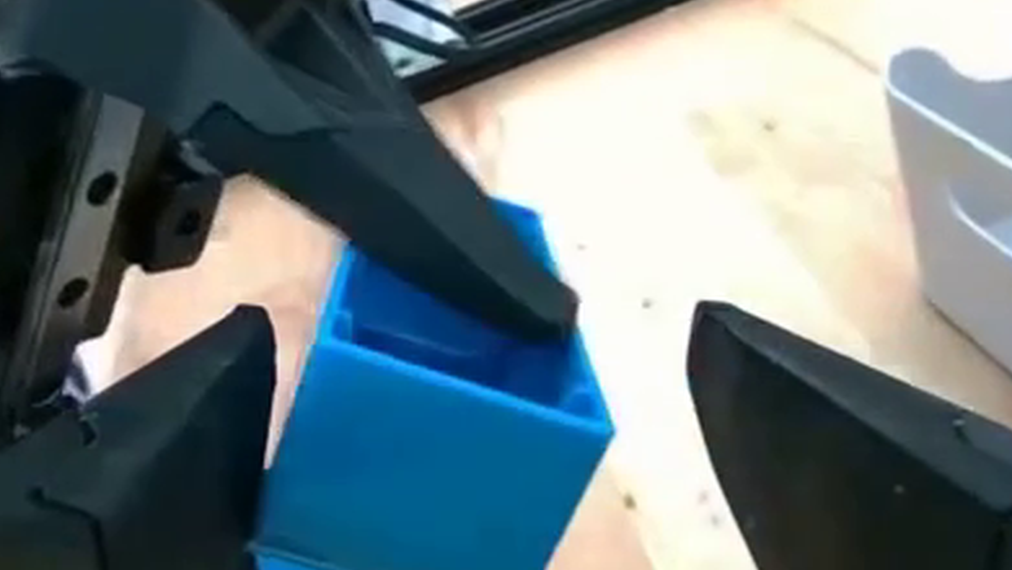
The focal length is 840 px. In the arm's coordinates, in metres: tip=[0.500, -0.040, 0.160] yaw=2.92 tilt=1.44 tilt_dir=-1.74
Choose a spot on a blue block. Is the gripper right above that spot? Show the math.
Blue block: pixel (433, 418)
Spot straight below the gripper: (478, 334)
Gap right in the picture ≈ -0.005 m
Gap up in the picture ≈ -0.020 m
Picture right, in the arm's axes = (cos(yaw), sin(yaw)) = (cos(2.92), sin(2.92)) = (-0.976, 0.220)
Picture up, in the arm's axes = (-sin(yaw), cos(yaw)) = (-0.220, -0.976)
Move = gap right · picture right + gap up · picture up = -0.005 · (-0.976, 0.220) + (-0.020) · (-0.220, -0.976) = (0.009, 0.018) m
Target = tip + move = (0.500, -0.040) + (0.009, 0.018) = (0.509, -0.022) m
Distance to move = √(0.009² + 0.018²) = 0.02012 m
Lined up (within 0.02 m)? 0.02012 ≥ 0.02, so no
